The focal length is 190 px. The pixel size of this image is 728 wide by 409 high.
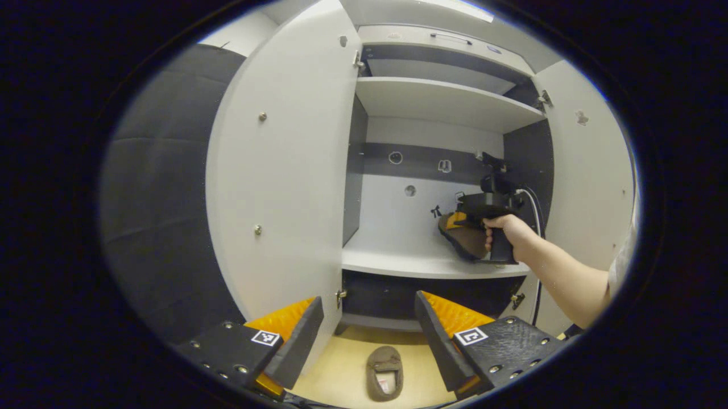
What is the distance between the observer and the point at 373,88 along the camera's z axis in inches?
12.99

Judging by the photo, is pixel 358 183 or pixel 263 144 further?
pixel 358 183

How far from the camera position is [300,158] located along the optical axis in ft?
0.578

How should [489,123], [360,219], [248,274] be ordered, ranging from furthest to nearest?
[360,219] → [489,123] → [248,274]

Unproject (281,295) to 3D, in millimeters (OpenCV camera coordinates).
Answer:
(-88, 107, 156)

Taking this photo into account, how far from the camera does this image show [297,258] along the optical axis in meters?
0.190

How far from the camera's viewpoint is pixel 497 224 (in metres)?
0.259

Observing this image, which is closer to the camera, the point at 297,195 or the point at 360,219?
the point at 297,195

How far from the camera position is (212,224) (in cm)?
8.2

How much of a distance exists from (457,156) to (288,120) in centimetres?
51.3

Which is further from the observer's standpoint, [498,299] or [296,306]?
[498,299]

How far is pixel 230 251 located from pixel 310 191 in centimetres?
12.9

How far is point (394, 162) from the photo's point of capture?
53.7 centimetres

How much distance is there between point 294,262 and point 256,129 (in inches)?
6.23

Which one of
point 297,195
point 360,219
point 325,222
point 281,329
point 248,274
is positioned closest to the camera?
point 281,329

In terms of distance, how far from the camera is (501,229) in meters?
0.257

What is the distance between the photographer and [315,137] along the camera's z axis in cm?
19.9

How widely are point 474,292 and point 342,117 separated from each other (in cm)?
69.7

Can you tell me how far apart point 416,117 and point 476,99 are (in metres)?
0.232

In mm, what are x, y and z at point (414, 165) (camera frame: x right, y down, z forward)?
(154, -144, 527)

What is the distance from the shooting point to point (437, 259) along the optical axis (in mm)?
391

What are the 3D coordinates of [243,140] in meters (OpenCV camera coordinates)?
(-0.081, -0.051, 0.095)

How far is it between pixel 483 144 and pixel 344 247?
556 millimetres
